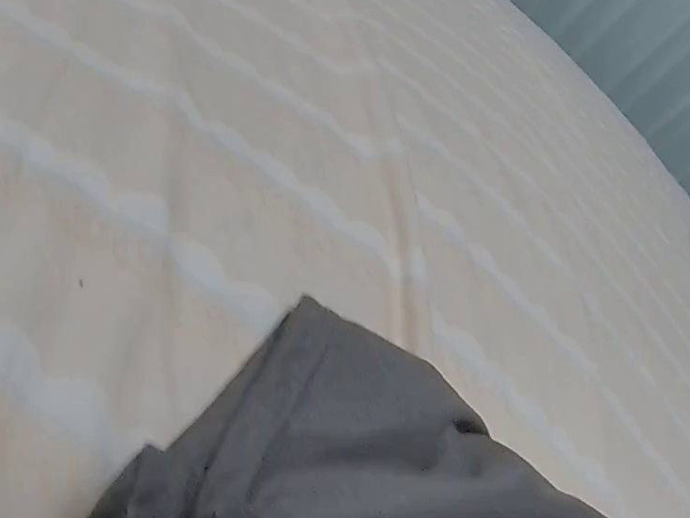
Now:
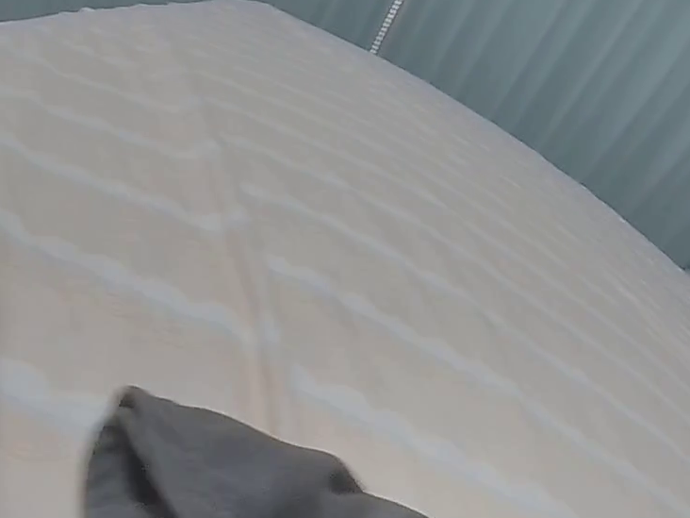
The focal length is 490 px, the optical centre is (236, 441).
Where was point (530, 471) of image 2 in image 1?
[595, 449]
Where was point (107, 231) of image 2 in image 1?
[274, 132]
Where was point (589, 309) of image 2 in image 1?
[666, 314]
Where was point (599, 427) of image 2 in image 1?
[654, 427]
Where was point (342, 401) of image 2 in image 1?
[463, 346]
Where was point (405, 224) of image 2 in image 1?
[527, 189]
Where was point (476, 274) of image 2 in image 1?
[580, 254]
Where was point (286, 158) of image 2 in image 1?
[429, 95]
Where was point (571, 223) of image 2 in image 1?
[664, 224]
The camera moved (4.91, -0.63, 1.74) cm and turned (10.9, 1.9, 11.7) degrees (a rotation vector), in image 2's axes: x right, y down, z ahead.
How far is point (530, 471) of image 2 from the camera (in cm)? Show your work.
In image 1: (595, 449)
Lens distortion: too large to triangulate
Depth by eye ≈ 24.2 cm
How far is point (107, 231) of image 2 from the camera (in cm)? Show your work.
In image 1: (274, 132)
Lens distortion: too large to triangulate
Depth by eye ≈ 23.3 cm
